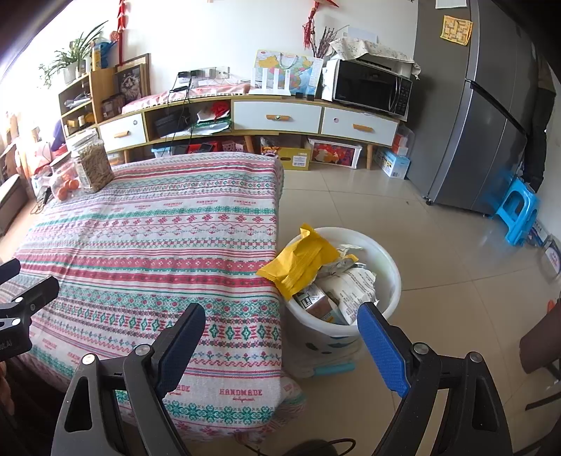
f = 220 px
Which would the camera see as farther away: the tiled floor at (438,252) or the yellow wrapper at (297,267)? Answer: the tiled floor
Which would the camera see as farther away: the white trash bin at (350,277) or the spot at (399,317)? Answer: the spot at (399,317)
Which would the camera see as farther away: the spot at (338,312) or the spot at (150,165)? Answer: the spot at (150,165)
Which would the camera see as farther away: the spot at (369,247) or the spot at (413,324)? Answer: the spot at (413,324)
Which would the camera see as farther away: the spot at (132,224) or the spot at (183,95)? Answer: the spot at (183,95)
